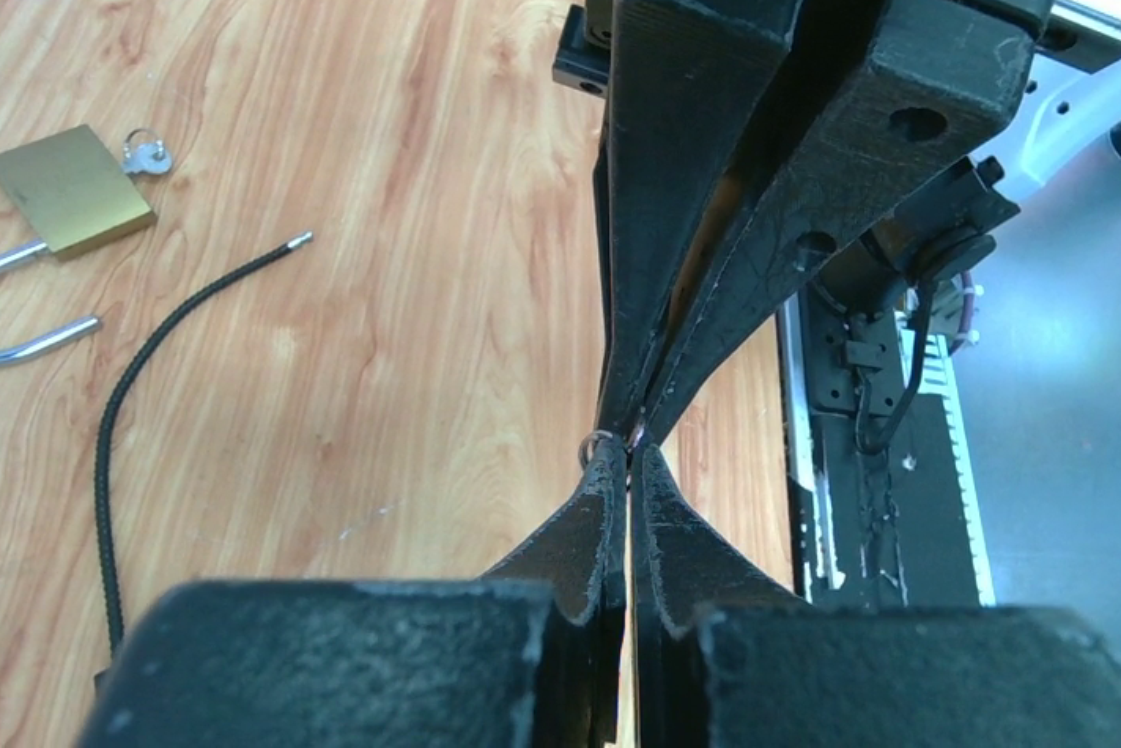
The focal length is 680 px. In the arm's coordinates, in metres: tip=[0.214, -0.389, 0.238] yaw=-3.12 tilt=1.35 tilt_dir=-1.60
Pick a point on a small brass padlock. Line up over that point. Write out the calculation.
Small brass padlock: pixel (62, 177)
Going straight down, the gripper lands at: (536, 599)
Error right in the picture ~ -0.266 m
Error up in the picture ~ 0.199 m
Picture right, in the arm's axes = (cos(yaw), sin(yaw)) = (cos(-3.12), sin(-3.12)) = (-1.000, -0.022)
Picture up, in the arm's axes = (-sin(yaw), cos(yaw)) = (0.022, -1.000)
Move = error right * picture right + error up * picture up = -0.266 * (-1.000, -0.022) + 0.199 * (0.022, -1.000) = (0.270, -0.193) m
Target = tip + move = (0.214, -0.389) + (0.270, -0.193) = (0.484, -0.582) m
Distance to move = sqrt(0.270**2 + (-0.193)**2) = 0.332 m
Lined up to begin with (within 0.02 m)? 0.332 >= 0.02, so no
